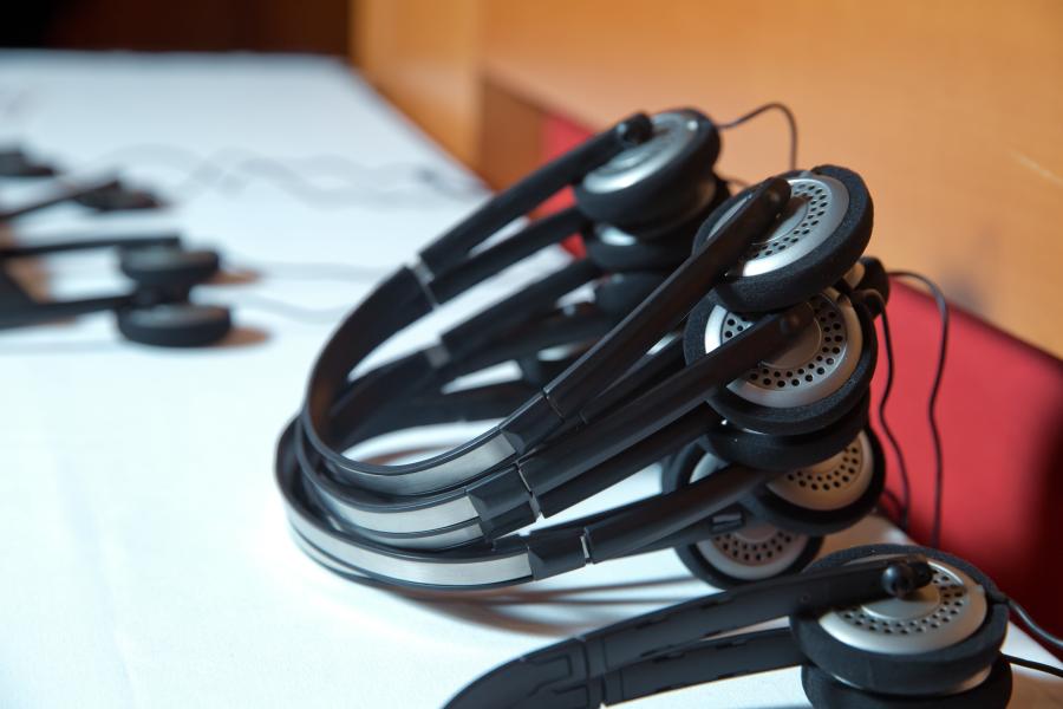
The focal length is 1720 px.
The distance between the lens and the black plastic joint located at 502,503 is 46.3 centimeters.
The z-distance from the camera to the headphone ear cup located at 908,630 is 42.1 centimeters.
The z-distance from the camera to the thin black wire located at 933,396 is 51.5 centimeters.
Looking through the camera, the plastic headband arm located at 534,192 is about 56.3 centimeters away.
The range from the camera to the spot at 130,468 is 57.1 centimeters.
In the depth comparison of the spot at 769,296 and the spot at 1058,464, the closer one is the spot at 769,296.
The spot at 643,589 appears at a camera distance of 50.8 centimeters.
